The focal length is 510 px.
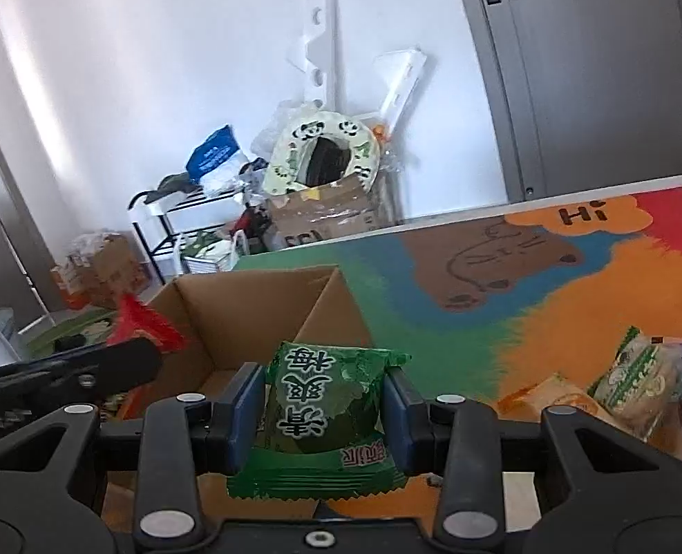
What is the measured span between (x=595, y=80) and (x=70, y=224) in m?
2.676

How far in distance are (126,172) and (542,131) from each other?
190.5cm

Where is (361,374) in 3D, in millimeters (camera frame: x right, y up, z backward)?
(5, -25, -133)

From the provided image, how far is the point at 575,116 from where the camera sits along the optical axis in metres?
1.758

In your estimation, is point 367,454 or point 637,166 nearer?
point 367,454

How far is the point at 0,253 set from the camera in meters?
2.401

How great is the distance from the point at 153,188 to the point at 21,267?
98.0 centimetres

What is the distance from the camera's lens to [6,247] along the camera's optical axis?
2440 millimetres

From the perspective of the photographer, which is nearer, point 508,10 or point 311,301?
point 311,301

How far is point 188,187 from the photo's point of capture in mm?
2183

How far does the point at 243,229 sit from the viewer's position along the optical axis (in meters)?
2.044

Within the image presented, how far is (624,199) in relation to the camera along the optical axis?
0.511 metres

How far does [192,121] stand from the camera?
6.956 ft

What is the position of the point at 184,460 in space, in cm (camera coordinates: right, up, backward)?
(-2.5, -3.0, -7.7)

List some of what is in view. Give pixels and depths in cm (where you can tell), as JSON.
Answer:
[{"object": "green snack packet", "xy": [323, 419], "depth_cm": 12.8}, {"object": "red packet", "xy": [144, 326]}, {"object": "colourful table mat", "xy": [672, 267], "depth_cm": 38.7}]

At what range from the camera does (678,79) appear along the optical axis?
1.561 m

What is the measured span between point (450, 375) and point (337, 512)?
0.148 metres

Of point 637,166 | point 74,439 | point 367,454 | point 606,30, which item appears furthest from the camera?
point 637,166
